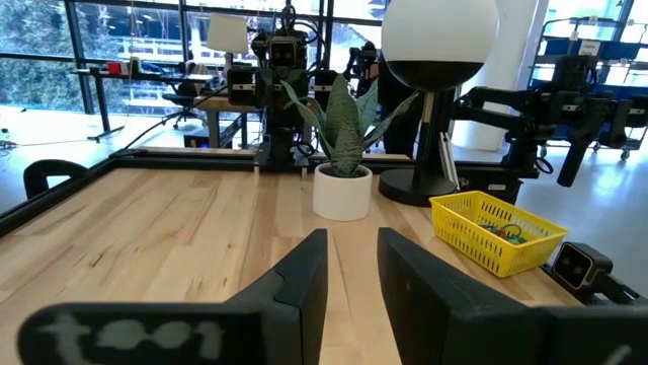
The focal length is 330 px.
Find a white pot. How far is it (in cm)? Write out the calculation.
Position in the image: (340, 194)
Opposite edges: (314, 190), (371, 194)
Span in the image = sqrt((371 - 314)**2 + (194 - 190)**2) = 57 px
True span ~ 9.6 cm
Distance from the camera = focal length * true span / span in the image = 330 * 9.6 / 57 = 55.6 cm
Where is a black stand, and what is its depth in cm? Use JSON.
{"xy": [408, 186], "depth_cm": 65.3}
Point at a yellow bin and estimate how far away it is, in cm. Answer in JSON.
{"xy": [469, 209], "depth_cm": 54.4}
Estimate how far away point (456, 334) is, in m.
0.057
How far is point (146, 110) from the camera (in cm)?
396.7
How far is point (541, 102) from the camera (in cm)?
72.1
